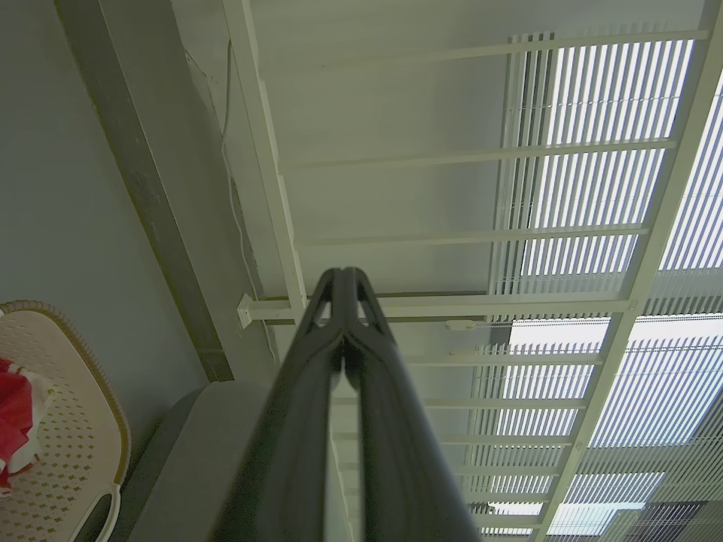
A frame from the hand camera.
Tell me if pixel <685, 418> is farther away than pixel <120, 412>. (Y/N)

Y

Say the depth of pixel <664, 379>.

The camera is 124.7cm from pixel <664, 379>.

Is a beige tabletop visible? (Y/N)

N

